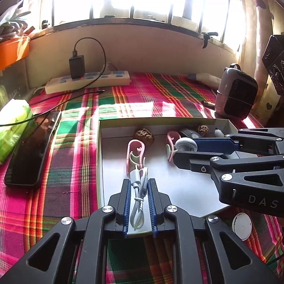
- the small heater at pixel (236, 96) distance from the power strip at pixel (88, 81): 38.3cm.
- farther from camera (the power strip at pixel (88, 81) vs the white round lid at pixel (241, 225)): The power strip.
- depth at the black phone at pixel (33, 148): 16.1cm.
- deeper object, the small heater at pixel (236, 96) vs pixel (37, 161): The small heater at pixel (236, 96).
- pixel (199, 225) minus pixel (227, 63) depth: -41.5cm.
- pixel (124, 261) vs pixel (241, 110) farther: Pixel (241, 110).
